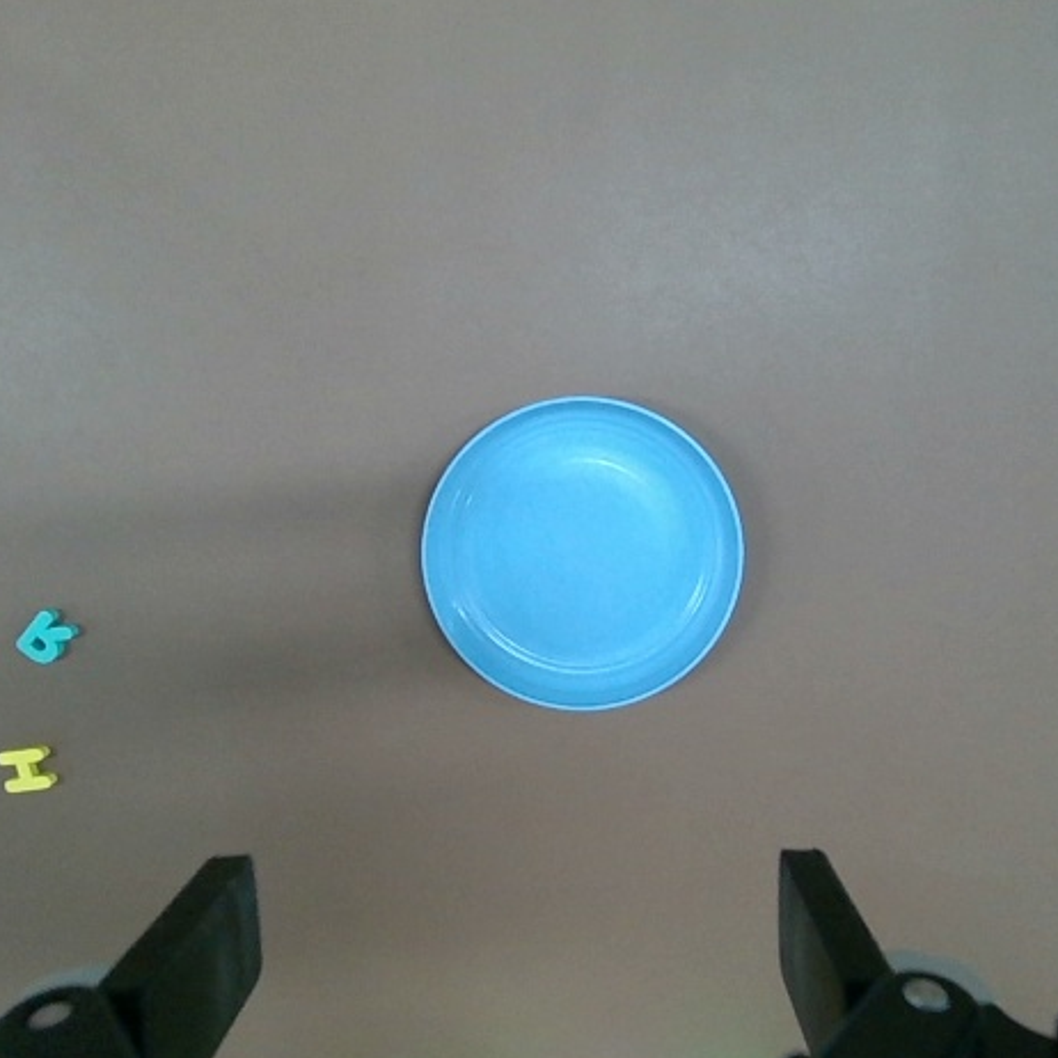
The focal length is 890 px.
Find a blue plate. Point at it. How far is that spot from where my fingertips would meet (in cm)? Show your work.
Where the fingertips would meet: at (521, 864), depth ≈ 16.4 cm
Blue plate: at (585, 557), depth ≈ 56.2 cm
Forward = object depth - fingertip depth = 56.2 - 16.4 = 39.8 cm
Right of the fingertips ≈ 1.4 cm
Down from the fingertips ≈ -5.0 cm
Total distance = sqrt(forward^2 + right^2 + down^2) = sqrt(39.8^2 + 1.4^2 + (-5.0)^2) = 40.1 cm
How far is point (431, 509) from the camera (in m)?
0.536
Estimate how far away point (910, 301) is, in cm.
52.9
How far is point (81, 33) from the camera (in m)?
0.506
